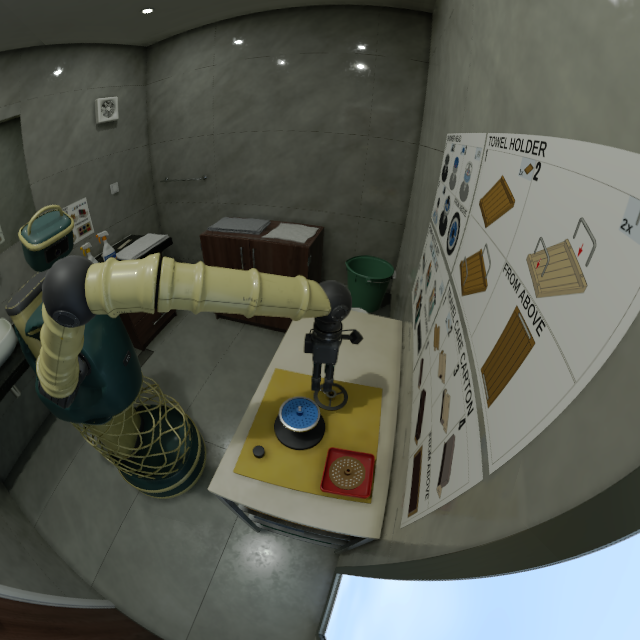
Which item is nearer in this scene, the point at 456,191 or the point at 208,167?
the point at 456,191

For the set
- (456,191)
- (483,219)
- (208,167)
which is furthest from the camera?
(208,167)

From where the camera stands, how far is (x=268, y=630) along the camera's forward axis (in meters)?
0.680

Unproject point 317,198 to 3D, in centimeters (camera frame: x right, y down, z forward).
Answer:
(-1.8, -89.5, 191.5)

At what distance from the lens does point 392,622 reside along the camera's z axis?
0.876 feet

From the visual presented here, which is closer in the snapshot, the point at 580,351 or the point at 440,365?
the point at 580,351

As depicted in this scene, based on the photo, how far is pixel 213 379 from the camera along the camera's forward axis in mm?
1868

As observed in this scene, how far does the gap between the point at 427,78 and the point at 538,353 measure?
190.9 cm

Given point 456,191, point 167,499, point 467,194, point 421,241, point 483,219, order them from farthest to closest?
point 167,499, point 421,241, point 456,191, point 467,194, point 483,219

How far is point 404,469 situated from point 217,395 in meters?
1.523

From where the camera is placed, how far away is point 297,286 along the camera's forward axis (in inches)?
18.81

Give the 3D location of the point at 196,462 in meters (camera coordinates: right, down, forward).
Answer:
(-0.656, 0.756, 1.240)

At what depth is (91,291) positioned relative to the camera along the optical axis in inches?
12.04

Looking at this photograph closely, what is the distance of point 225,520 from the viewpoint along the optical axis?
1130 mm

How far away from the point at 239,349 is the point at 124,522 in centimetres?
152.1

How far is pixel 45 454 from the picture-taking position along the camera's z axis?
1108 mm

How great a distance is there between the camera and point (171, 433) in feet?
4.199

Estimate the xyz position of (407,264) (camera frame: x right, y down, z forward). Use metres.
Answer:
(0.454, -0.288, 1.373)

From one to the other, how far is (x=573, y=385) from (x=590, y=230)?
118 millimetres

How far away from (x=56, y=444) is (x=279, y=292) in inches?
85.67

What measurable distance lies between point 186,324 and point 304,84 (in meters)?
2.161

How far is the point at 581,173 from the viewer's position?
13.3cm

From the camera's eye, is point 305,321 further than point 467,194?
Yes
